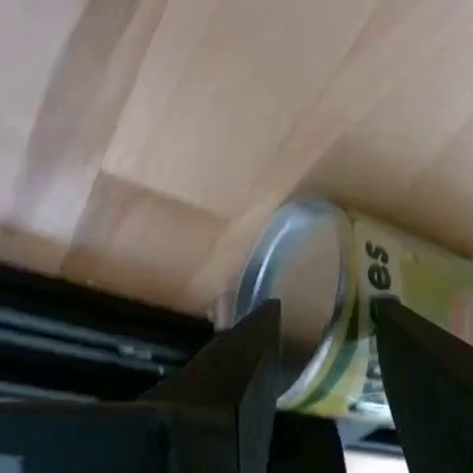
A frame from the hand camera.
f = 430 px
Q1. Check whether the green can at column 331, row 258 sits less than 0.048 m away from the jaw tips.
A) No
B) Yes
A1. B)

